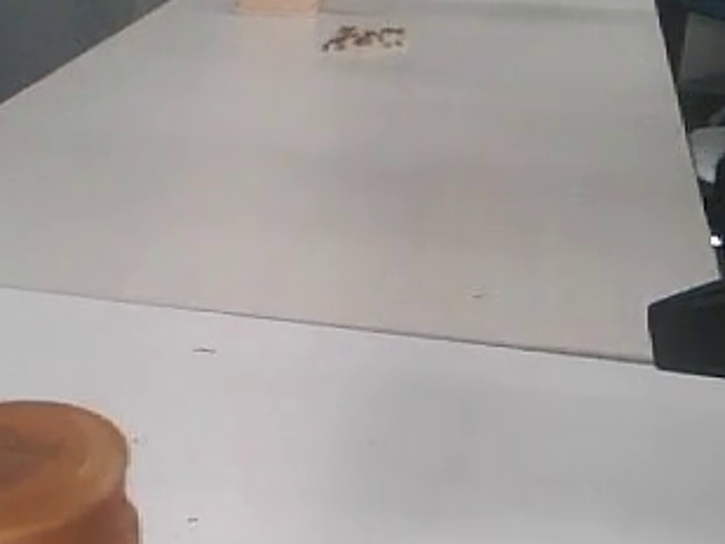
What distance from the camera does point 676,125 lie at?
1147 millimetres

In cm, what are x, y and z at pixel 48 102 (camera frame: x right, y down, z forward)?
(-33.1, -17.9, 120.5)

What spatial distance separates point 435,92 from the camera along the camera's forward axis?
1.246 m

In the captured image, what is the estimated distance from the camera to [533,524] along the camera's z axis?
1.819 ft

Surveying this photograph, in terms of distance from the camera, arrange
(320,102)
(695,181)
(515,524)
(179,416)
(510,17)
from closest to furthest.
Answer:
(515,524)
(179,416)
(695,181)
(320,102)
(510,17)

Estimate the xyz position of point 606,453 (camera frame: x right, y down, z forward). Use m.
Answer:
(0.127, 0.095, 0.611)

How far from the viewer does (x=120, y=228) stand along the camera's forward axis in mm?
889

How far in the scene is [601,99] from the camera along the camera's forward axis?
1223mm

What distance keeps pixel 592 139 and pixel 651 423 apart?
1.678 feet

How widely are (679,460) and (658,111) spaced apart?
65.4 centimetres

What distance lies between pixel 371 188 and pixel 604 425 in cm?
39.9

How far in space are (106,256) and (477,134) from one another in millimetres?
426

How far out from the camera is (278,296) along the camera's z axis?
785 millimetres

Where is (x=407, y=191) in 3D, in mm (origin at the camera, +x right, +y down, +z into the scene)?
(37, -68, 979)

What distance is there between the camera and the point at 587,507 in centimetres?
56.5

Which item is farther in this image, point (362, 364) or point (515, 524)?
point (362, 364)

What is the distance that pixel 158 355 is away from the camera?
69.6 centimetres

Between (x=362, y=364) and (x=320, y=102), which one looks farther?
(x=320, y=102)

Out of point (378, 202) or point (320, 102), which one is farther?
point (320, 102)

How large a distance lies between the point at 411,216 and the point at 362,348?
23.3 centimetres

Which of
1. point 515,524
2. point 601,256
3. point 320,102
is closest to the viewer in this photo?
point 515,524

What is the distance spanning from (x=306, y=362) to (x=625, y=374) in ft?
0.619

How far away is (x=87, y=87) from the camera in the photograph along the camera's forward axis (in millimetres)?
1253
